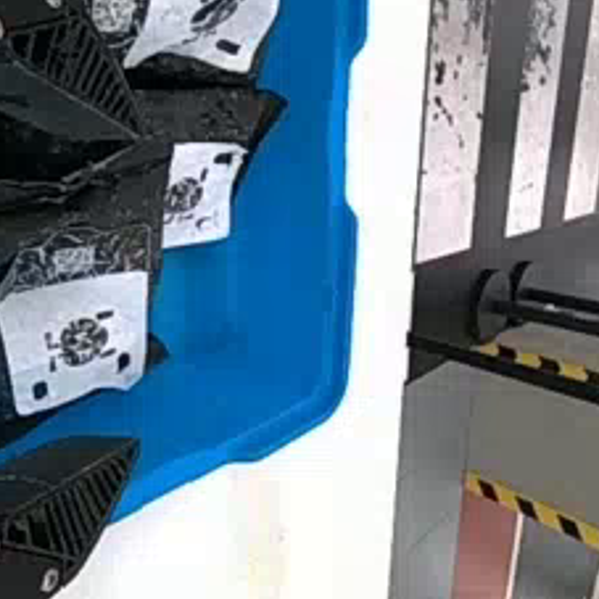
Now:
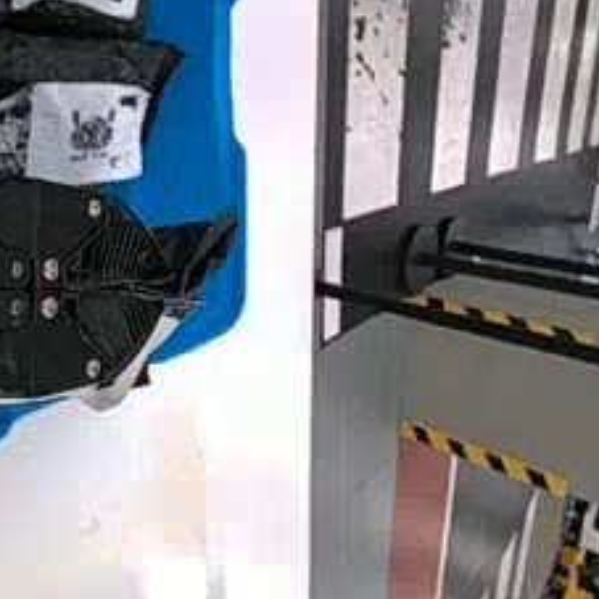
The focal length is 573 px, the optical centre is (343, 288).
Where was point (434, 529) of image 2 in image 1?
[496, 595]
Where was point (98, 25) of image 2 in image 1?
[209, 80]
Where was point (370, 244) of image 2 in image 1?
[441, 289]
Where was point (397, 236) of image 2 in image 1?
[468, 281]
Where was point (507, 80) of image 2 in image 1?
[587, 123]
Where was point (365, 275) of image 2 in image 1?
[434, 321]
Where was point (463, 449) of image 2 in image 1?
[533, 510]
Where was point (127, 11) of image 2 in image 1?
[242, 65]
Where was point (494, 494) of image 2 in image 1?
[559, 555]
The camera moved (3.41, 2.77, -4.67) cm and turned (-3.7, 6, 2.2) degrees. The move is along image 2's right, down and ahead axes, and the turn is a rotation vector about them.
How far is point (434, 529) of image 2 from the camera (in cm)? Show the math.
Match in image 1: (496, 595)
Lens distortion: small
Corrected for the turn = (496, 595) rotated by (3.7, -6, -2.2) degrees = (440, 538)
Parallax in y = 538 − 529 = 9 px, too small to triangulate
Depth by eye ≈ 363.8 cm
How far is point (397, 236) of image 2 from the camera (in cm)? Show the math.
Match in image 1: (468, 281)
Lens distortion: small
Corrected for the turn = (468, 281) rotated by (3.7, -6, -2.2) degrees = (406, 241)
Parallax in x = 406 − 397 = 9 px, too small to triangulate
Depth by eye ≈ 242.3 cm
